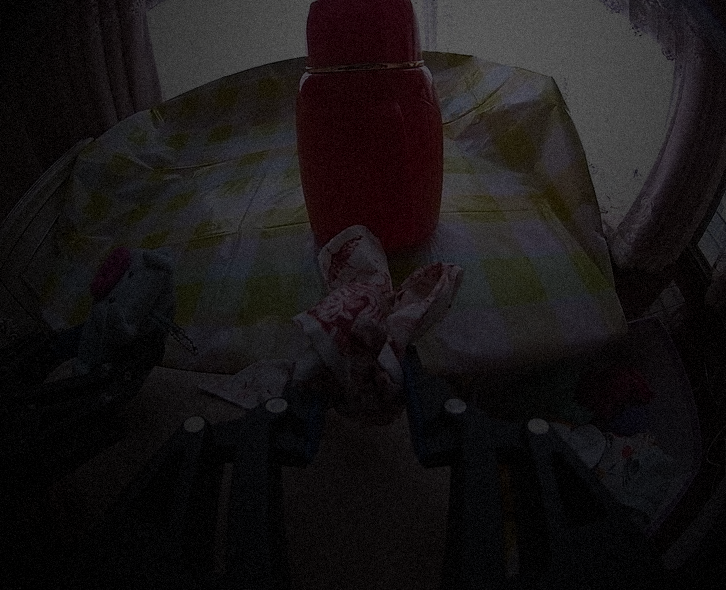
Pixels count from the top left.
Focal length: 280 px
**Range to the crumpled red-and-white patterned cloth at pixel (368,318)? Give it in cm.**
The depth is 9.7 centimeters.

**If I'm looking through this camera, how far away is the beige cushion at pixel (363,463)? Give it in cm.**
13.0 centimeters from the camera.

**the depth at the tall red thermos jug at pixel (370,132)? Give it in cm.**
15.4 centimeters.

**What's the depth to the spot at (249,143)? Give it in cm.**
That's 49.2 centimeters.

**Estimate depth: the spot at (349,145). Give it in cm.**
17.7 centimeters from the camera.

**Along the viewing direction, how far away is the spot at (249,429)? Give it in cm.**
About 6.6 centimeters from the camera.

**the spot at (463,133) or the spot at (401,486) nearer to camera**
The nearer one is the spot at (401,486).

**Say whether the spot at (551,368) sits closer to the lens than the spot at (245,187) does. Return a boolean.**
True

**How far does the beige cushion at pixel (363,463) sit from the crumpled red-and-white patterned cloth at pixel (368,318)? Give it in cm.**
9.4 centimeters or so.

